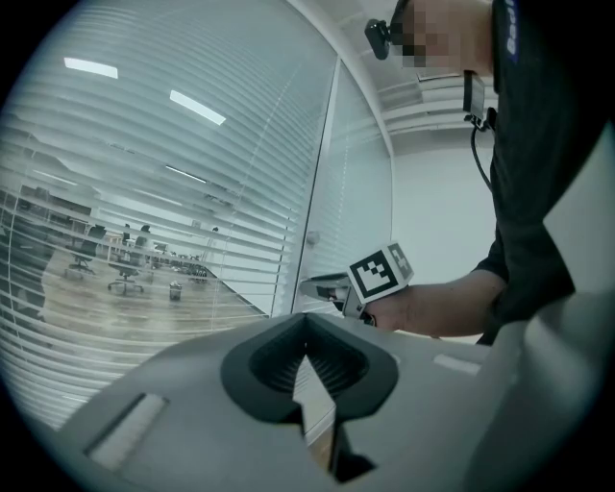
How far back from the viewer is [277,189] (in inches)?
11.05

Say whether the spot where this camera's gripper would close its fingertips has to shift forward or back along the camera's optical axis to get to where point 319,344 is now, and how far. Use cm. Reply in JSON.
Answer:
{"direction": "back", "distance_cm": 2.6}

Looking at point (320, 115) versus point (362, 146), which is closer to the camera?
point (320, 115)

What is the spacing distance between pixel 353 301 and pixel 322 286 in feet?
0.210

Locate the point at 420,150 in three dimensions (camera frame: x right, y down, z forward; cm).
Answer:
(101.8, -85.2, 97.8)

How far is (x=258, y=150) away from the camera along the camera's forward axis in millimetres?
238

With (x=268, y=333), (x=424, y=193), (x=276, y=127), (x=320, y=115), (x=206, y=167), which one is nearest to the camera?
(x=268, y=333)

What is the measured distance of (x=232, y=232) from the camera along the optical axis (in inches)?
8.75

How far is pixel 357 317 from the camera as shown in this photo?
0.206 m

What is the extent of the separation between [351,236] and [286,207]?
28.9 cm

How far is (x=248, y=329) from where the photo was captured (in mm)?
76

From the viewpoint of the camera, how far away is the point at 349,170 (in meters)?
0.490

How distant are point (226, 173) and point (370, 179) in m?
0.655

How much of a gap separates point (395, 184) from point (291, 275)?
3.862 ft

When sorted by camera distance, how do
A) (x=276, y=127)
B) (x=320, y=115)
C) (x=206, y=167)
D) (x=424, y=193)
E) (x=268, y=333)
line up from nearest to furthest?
(x=268, y=333)
(x=206, y=167)
(x=276, y=127)
(x=320, y=115)
(x=424, y=193)

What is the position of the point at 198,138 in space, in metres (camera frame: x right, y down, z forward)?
(-0.165, -0.160, 0.159)

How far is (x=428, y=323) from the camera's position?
6.34 inches

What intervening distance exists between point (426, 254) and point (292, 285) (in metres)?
0.945

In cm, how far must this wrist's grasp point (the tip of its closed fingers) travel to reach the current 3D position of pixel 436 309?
18.9

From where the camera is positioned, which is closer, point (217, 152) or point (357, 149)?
point (217, 152)

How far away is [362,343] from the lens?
0.061m

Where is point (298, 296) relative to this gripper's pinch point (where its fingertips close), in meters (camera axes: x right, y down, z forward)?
(-0.029, 0.062, 0.199)

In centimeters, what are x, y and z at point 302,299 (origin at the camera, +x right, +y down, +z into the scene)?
(-1.3, 12.6, 31.8)

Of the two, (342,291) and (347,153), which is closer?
(342,291)

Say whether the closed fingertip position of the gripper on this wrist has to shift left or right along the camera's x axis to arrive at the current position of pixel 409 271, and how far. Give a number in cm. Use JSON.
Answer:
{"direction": "right", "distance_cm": 14.8}

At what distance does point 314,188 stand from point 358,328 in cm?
32.3

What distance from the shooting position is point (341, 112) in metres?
0.459
